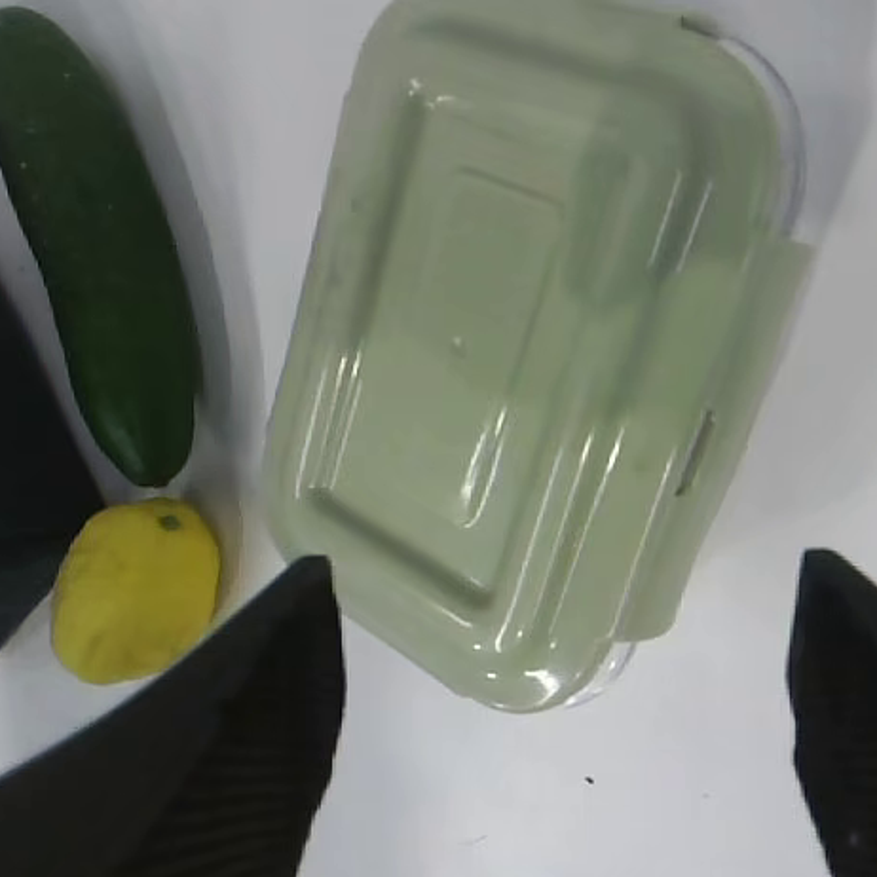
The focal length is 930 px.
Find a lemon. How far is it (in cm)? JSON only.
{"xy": [135, 597], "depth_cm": 28.7}
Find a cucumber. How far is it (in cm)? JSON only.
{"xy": [84, 198], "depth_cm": 29.2}
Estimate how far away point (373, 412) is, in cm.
20.0
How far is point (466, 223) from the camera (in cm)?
18.4
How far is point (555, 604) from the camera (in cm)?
18.1
